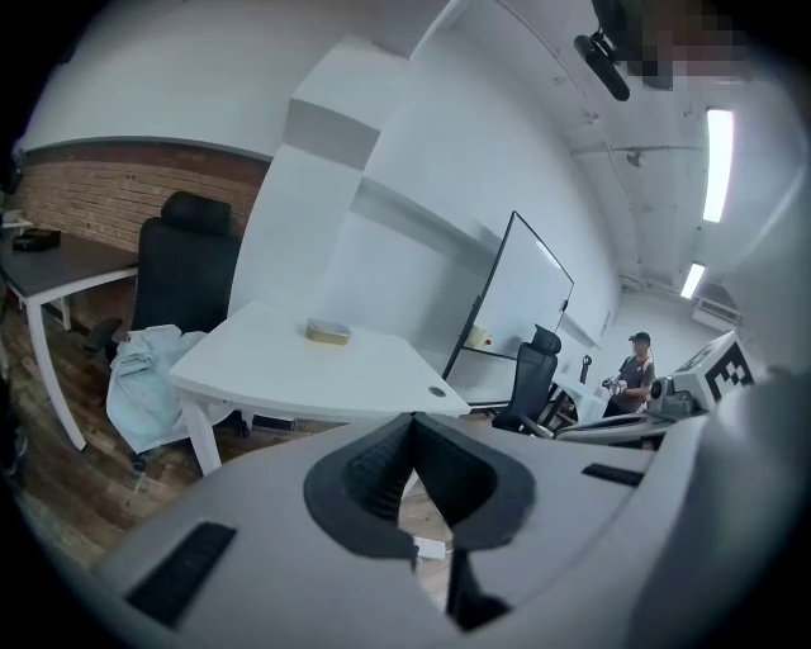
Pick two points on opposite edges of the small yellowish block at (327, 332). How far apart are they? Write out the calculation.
Physical size: about 15.5 cm
Opposite edges: (305, 327), (349, 337)
Size in pixels = sqrt((349 - 305)^2 + (337 - 327)^2) = 45 px
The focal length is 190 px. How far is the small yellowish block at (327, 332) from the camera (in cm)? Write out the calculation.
Distance from the camera = focal length * physical size / size in pixels = 190 * 15.5 / 45 = 65.4 cm
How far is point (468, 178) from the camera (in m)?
0.968
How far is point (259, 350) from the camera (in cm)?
43.1
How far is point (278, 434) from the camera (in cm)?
89.2
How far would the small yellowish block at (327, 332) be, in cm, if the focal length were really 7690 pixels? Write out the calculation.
Distance from the camera = focal length * physical size / size in pixels = 7690 * 15.5 / 45 = 2648.8 cm
